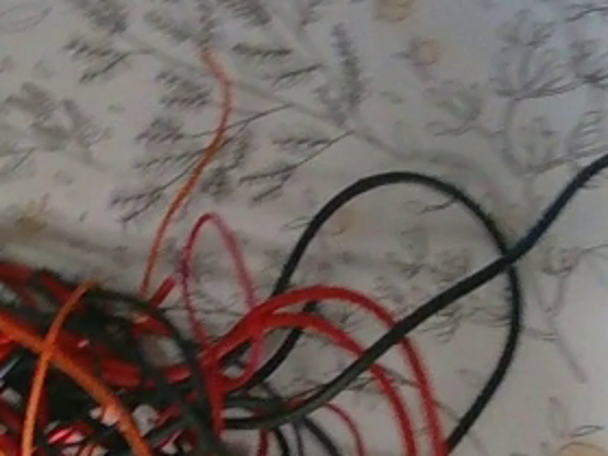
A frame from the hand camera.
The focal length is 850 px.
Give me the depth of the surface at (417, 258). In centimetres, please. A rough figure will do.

Depth: 24cm.

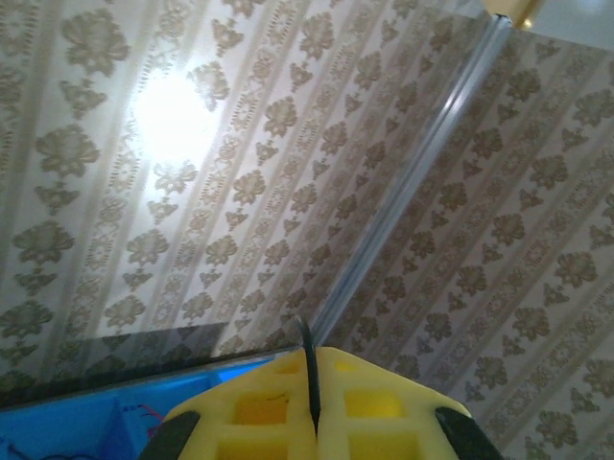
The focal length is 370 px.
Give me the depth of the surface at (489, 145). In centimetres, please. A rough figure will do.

Depth: 82cm.

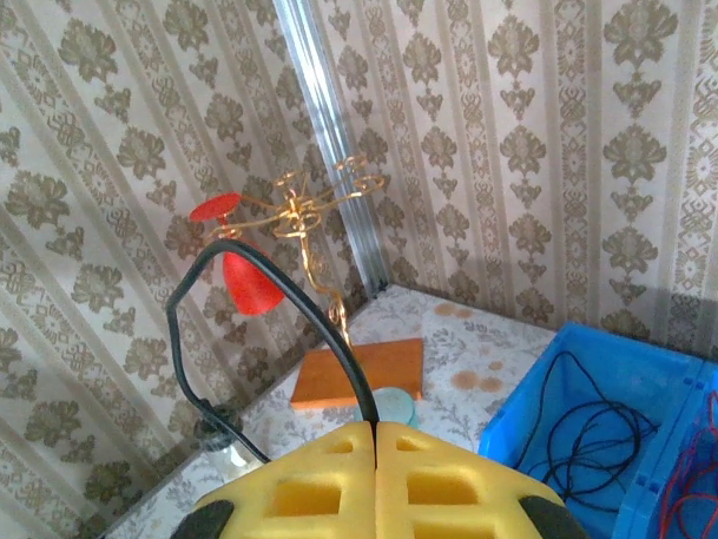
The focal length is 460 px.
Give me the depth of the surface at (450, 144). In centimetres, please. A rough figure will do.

Depth: 71cm.

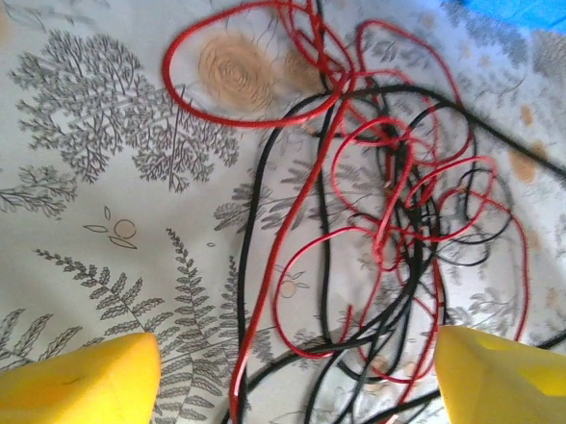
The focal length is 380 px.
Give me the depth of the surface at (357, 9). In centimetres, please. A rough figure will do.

Depth: 24cm.

